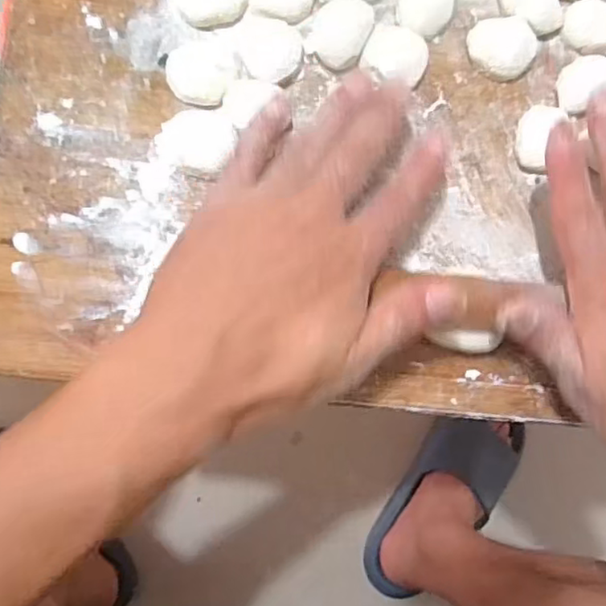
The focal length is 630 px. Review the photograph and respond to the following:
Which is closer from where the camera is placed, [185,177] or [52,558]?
[52,558]

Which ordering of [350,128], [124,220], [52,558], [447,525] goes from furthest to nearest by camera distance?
[447,525] → [124,220] → [350,128] → [52,558]

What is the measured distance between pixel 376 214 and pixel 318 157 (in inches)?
1.46

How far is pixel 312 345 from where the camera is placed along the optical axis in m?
0.258

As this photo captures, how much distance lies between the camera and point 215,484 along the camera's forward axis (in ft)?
2.550

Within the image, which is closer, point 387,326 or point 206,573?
point 387,326

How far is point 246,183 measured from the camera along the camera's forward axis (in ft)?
0.948

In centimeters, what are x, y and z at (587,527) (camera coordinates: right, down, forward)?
(36.0, 28.5, 77.6)

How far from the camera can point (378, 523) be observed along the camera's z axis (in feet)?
2.508

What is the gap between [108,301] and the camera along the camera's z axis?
1.058 feet

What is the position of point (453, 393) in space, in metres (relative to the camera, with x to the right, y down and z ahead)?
(0.080, 0.048, 0.329)

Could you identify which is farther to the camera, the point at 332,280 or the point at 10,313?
the point at 10,313

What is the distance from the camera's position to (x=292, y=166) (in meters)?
0.290

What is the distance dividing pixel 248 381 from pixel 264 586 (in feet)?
1.984

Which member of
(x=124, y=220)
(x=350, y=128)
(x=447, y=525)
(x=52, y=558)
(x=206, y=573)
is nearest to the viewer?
(x=52, y=558)

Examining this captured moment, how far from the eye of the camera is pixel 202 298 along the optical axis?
26.2 centimetres

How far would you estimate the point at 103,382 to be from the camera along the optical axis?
24.6 centimetres

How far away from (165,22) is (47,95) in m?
0.072

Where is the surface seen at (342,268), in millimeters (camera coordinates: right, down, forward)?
(17, -15, 273)

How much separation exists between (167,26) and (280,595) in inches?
26.08

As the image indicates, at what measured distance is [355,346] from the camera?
26.6 centimetres

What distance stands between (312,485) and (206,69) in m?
0.577

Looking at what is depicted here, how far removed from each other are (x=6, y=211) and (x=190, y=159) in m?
0.095
